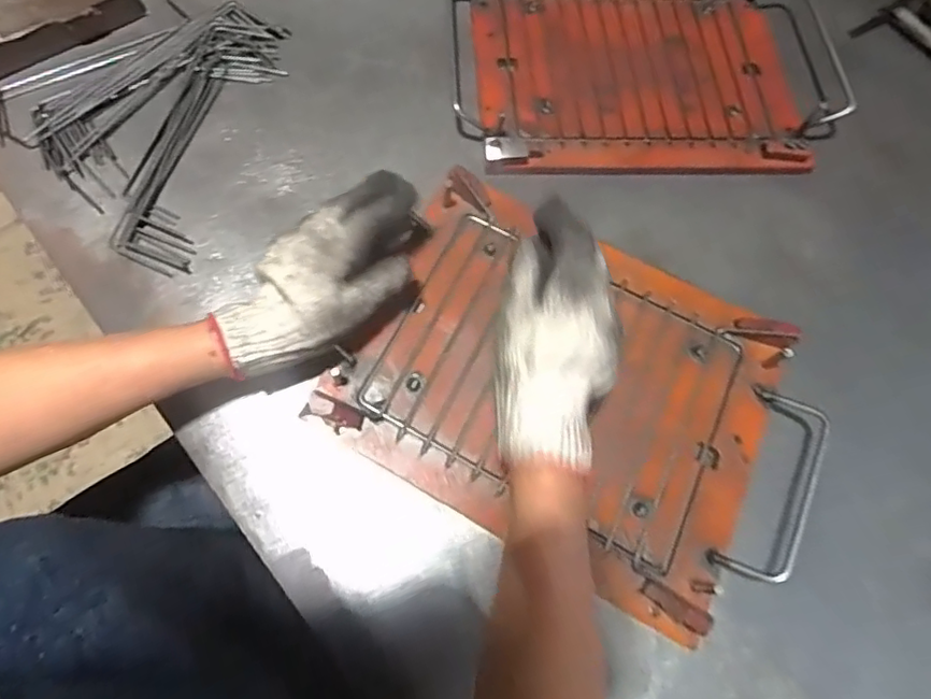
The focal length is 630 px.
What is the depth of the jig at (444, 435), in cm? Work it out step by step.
Opposite edges: (380, 332), (789, 575)
True size: about 35.6 cm
Apparent size = sqrt((789 - 380)^2 + (575 - 332)^2) = 476 px
Depth = focal length * true size / apparent size = 630 * 35.6 / 476 = 47.1 cm
